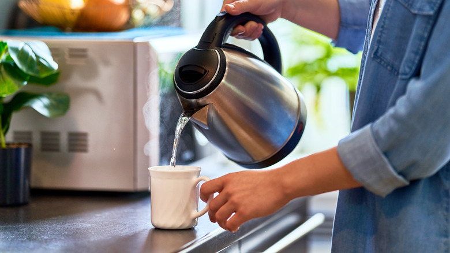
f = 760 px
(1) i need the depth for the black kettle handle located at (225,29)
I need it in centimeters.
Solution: 114.5
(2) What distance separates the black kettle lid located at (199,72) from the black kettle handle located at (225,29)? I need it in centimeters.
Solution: 9.6
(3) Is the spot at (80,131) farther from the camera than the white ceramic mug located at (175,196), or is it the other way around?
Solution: spot at (80,131)
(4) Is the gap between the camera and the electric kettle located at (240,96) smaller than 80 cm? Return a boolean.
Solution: False
